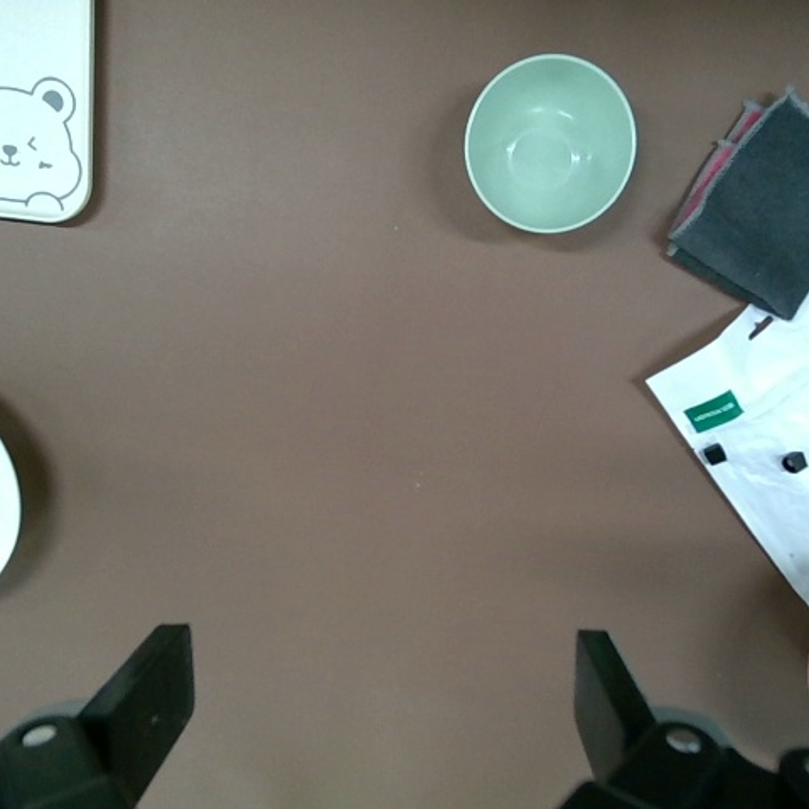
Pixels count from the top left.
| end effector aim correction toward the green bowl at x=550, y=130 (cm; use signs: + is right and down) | [+10.4, -23.1] |
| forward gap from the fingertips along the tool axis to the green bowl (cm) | 36.1 |
